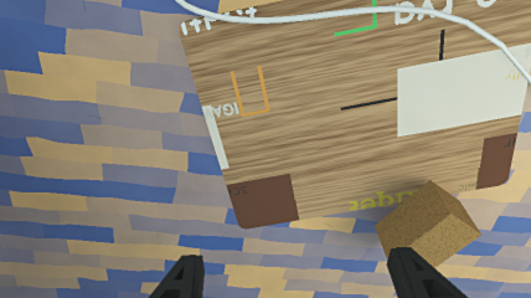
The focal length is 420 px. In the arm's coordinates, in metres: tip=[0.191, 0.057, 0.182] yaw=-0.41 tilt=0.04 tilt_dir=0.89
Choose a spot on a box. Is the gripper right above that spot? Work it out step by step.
Box: pixel (428, 225)
Where the gripper would land: (263, 35)
Error right in the picture ≈ 0.154 m
Error up in the picture ≈ -0.171 m
Picture right, in the arm's axes = (cos(yaw), sin(yaw)) = (cos(-0.41), sin(-0.41)) = (0.917, -0.399)
Picture up, in the arm's axes = (-sin(yaw), cos(yaw)) = (0.399, 0.917)
Move = error right × picture right + error up × picture up = 0.154 × (0.917, -0.399) + (-0.171) × (0.399, 0.917) = (0.073, -0.218) m
Goal = tip + move = (0.191, 0.057) + (0.073, -0.218) = (0.264, -0.161) m
Length of the move = √(0.073² + (-0.218)²) = 0.230 m
Lined up (within 0.02 m)? 0.230 ≥ 0.02, so no
